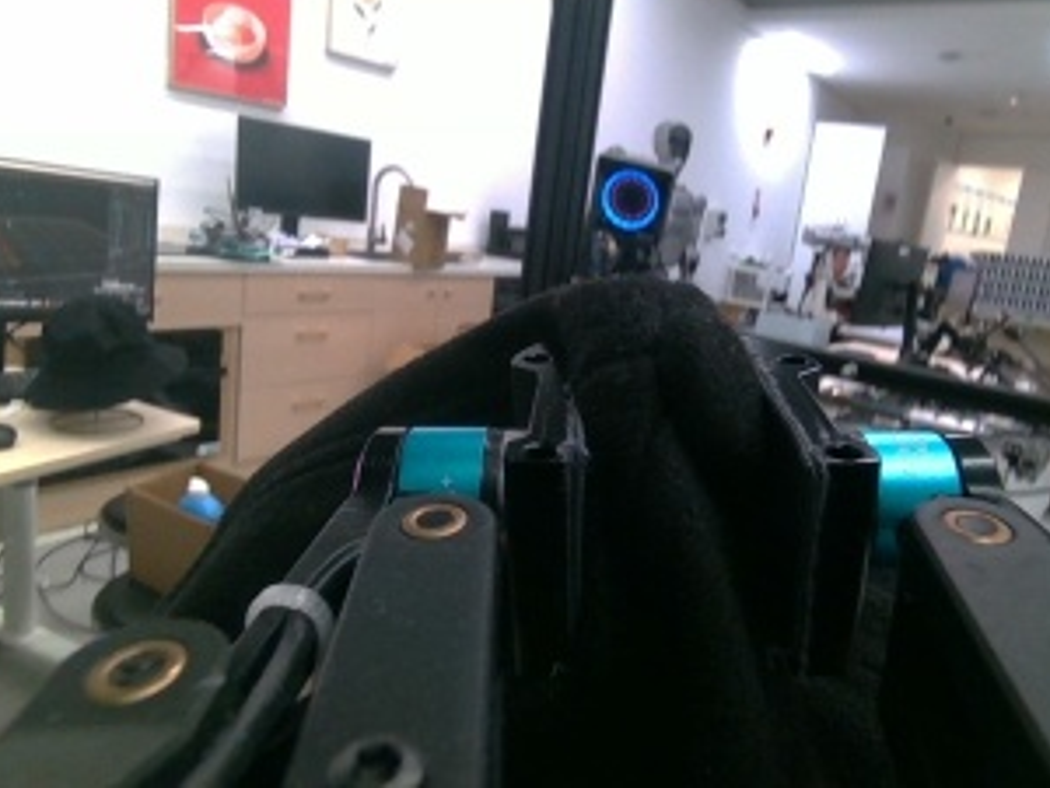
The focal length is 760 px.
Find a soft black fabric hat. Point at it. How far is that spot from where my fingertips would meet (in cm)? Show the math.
Where the fingertips would meet: pixel (649, 418), depth ≈ 11.4 cm
Soft black fabric hat: pixel (106, 365), depth ≈ 140.3 cm
Forward = object depth - fingertip depth = 140.3 - 11.4 = 128.9 cm
Right of the fingertips ≈ -89.9 cm
Down from the fingertips ≈ -1.1 cm
Distance = sqrt(forward^2 + right^2 + down^2) = sqrt(128.9^2 + (-89.9)^2 + (-1.1)^2) = 157.2 cm
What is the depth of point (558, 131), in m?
1.359
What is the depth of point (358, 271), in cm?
307.5
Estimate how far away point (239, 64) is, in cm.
290.1
